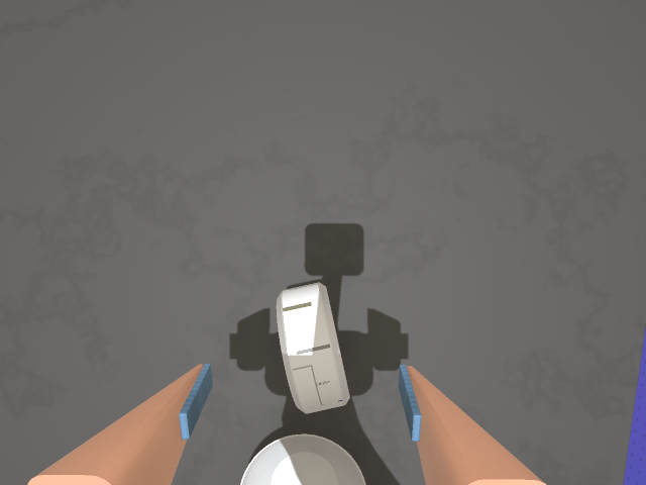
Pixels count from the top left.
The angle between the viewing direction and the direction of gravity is 4 degrees.
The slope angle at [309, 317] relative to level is 34 degrees.
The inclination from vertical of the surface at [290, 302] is 35 degrees.
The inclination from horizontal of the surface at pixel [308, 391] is 28 degrees.
